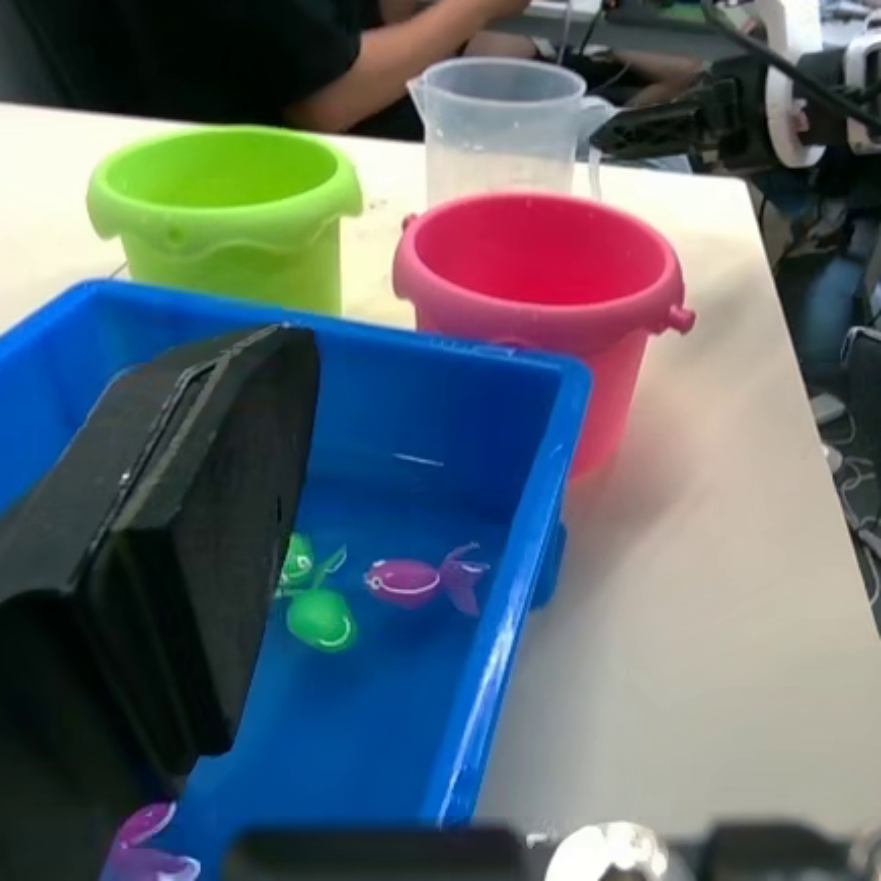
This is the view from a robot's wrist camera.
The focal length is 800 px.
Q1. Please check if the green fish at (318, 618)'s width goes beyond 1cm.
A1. Yes

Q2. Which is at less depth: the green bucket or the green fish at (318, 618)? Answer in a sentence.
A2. The green fish is closest.

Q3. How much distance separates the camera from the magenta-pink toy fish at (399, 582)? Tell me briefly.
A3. Depth: 26.0cm.

